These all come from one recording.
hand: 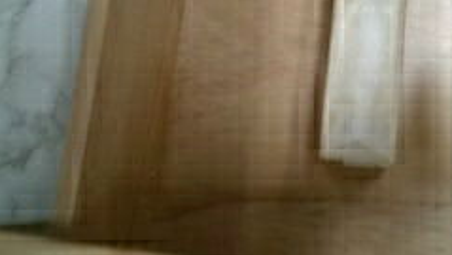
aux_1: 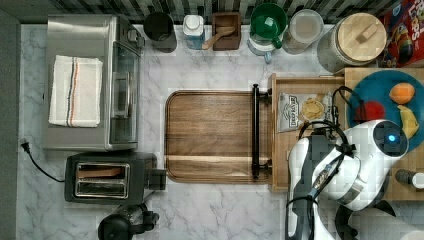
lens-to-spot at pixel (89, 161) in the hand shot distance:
20.9 cm
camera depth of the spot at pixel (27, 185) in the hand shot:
33.3 cm
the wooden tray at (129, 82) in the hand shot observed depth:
23.7 cm
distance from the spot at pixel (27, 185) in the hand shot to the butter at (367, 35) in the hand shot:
20.6 cm
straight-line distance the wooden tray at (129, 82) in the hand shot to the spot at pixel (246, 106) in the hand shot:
6.7 cm
